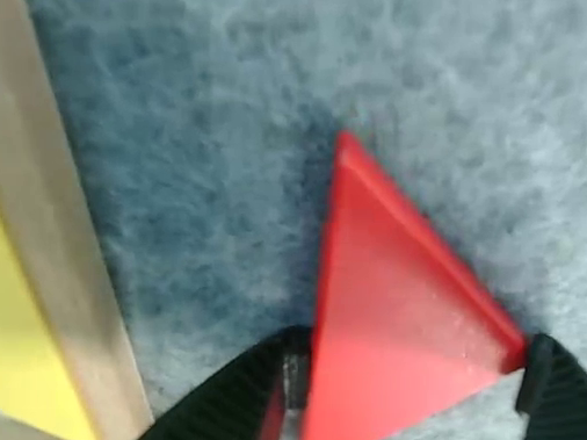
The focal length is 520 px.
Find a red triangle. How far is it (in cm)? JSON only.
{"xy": [412, 337], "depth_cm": 10.3}
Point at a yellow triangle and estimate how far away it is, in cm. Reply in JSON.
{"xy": [15, 368], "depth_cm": 10.3}
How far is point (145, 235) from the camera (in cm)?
9.7
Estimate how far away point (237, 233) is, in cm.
9.7
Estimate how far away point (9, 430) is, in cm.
12.5
